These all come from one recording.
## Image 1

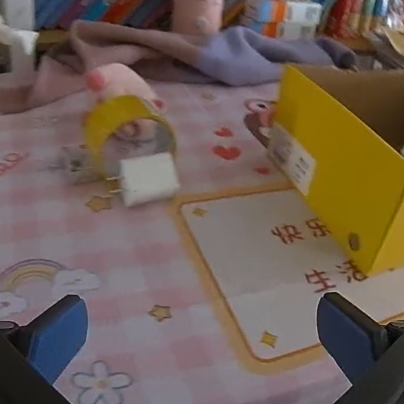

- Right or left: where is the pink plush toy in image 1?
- Left
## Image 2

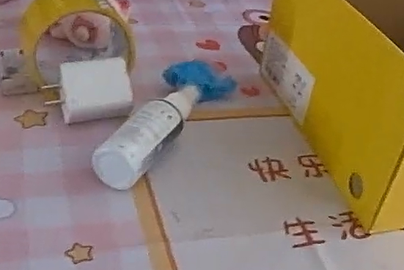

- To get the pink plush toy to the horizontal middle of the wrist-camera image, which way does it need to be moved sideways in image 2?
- Right
